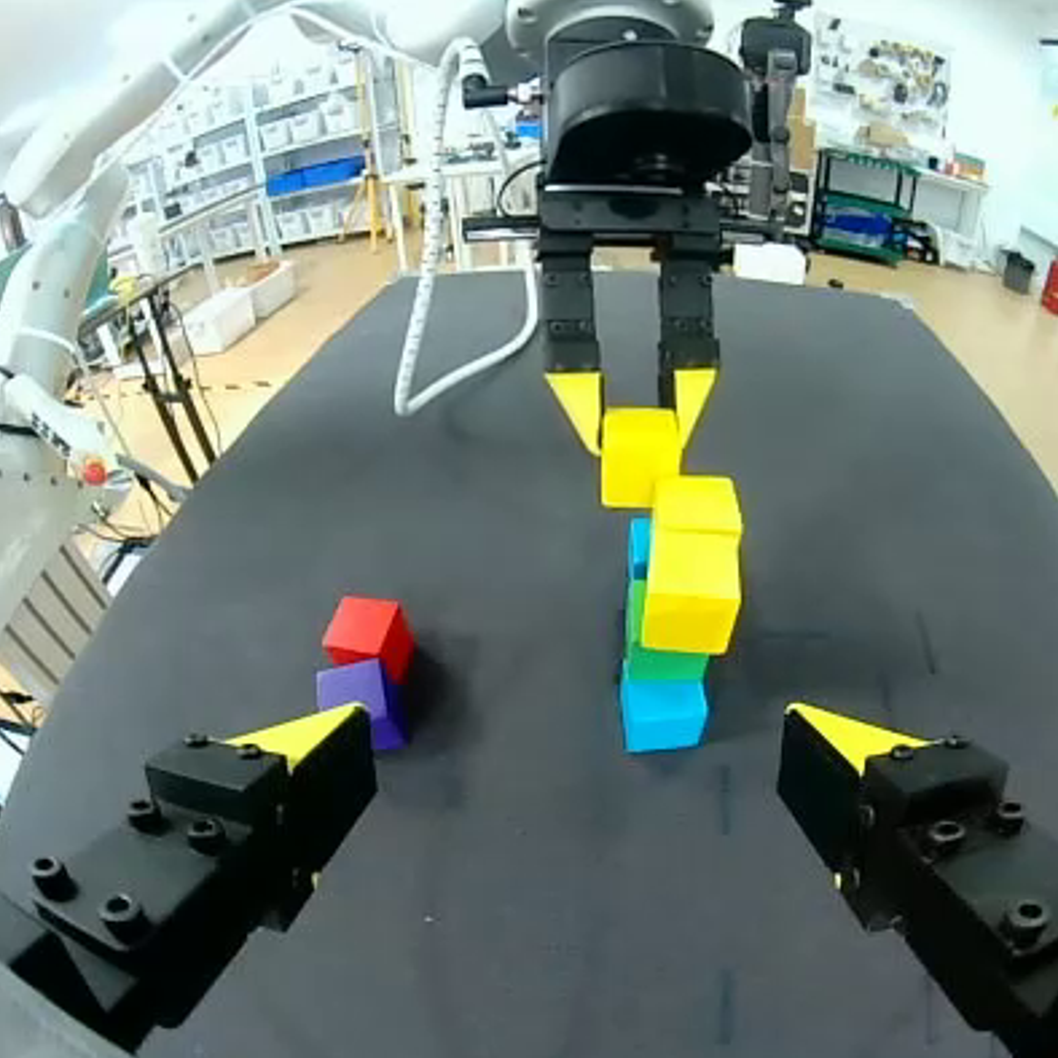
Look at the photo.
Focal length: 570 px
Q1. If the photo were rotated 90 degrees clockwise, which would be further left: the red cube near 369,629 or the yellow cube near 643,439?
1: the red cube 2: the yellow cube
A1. 1

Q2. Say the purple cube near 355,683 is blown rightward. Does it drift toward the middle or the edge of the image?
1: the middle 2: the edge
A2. 1

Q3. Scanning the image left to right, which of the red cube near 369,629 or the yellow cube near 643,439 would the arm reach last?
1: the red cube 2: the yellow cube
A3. 2

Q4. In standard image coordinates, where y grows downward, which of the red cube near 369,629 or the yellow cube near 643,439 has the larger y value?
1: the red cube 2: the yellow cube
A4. 1

